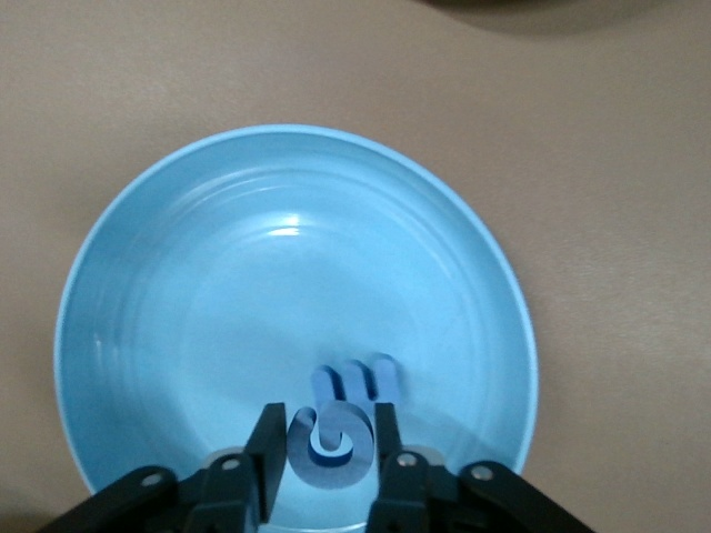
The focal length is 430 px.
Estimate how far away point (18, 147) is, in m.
0.209
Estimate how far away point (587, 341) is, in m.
0.181
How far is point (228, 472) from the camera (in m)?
0.112
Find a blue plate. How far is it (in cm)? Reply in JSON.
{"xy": [274, 252], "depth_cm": 18.9}
